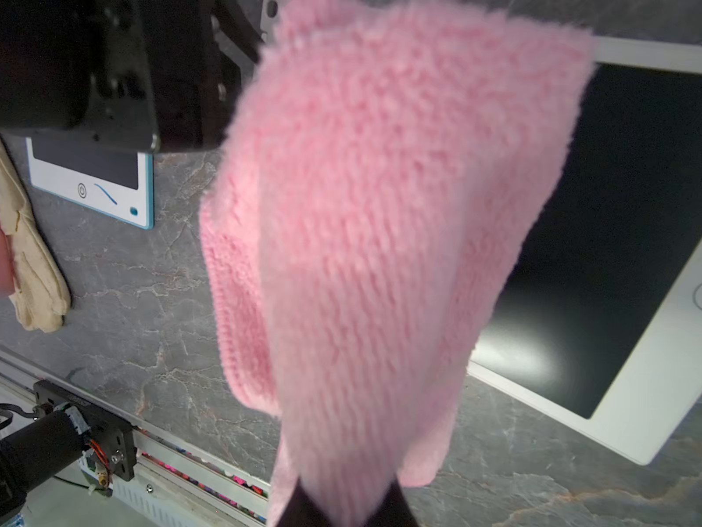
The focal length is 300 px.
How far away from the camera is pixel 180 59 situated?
78 mm

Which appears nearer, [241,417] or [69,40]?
[69,40]

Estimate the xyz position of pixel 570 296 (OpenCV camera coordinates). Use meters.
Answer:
(0.102, 0.014, 0.141)

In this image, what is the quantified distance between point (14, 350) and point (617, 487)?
25.92 inches

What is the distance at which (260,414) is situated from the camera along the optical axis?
0.238 m

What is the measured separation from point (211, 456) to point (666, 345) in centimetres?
33.4

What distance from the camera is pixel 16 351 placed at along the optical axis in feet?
1.309

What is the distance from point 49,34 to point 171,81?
0.024 m

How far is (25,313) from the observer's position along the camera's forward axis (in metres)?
0.338

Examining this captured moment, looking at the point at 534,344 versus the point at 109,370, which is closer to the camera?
the point at 534,344

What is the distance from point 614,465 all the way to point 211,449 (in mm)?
295

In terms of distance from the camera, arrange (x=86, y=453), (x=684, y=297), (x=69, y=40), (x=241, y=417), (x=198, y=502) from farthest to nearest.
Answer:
(x=86, y=453), (x=198, y=502), (x=241, y=417), (x=684, y=297), (x=69, y=40)

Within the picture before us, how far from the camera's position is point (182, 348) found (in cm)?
25.8

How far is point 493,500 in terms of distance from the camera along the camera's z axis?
6.98 inches

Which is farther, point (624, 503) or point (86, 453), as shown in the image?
point (86, 453)

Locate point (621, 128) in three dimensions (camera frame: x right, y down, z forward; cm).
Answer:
(10.9, -5.1, 12.2)

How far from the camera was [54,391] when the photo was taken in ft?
1.196

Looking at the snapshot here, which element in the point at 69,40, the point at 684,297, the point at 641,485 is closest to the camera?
the point at 69,40

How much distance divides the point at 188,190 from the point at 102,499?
0.428m

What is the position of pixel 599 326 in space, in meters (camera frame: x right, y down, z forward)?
(0.113, 0.027, 0.140)

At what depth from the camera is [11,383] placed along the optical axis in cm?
42.9

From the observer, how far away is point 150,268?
252 mm
